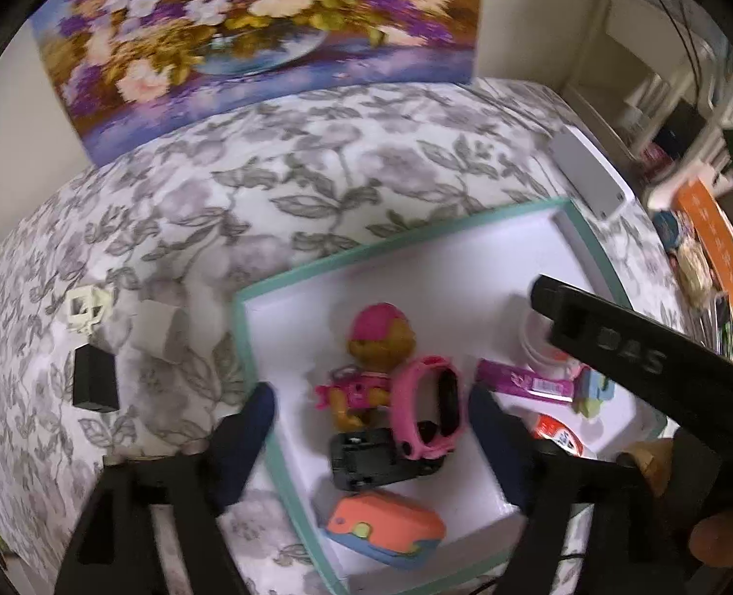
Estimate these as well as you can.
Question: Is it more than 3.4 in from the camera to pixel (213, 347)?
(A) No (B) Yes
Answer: (B) Yes

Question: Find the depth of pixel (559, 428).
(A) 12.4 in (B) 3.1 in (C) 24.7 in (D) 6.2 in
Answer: (D) 6.2 in

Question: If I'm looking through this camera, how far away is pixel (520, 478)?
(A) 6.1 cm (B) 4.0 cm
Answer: (A) 6.1 cm

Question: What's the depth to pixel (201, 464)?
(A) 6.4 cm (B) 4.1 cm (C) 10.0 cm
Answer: (A) 6.4 cm

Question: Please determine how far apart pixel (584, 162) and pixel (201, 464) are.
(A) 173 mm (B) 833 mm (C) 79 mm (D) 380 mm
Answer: (D) 380 mm

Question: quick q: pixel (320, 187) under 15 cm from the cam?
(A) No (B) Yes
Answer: (A) No

